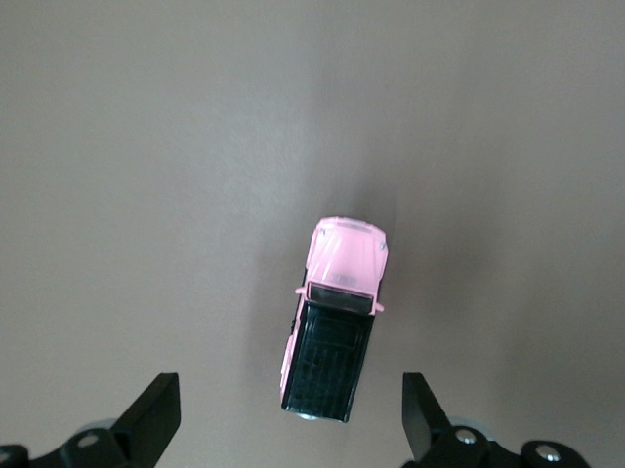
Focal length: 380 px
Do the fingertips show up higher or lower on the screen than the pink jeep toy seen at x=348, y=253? lower
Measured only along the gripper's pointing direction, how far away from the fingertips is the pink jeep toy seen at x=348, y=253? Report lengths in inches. approx. 2.7 inches
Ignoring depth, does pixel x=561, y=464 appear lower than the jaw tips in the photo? yes
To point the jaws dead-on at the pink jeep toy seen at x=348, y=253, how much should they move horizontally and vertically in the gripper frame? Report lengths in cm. 3.0 centimeters right / 4.8 centimeters up
